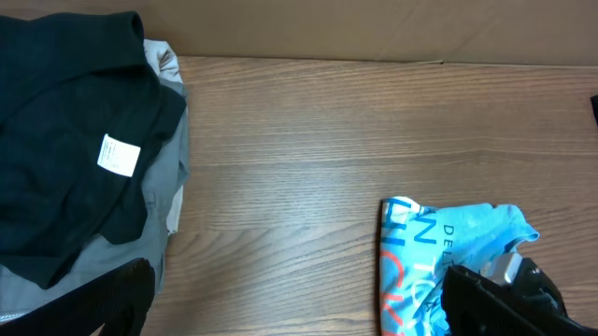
> In centimeters, how far is the small white tag from the fingertips along x, y and z, given camera axes x right, y down, z forward? Positive values mean it lies in that axis's positive direction from the fingertips.
[-14.7, -4.6, 15.1]
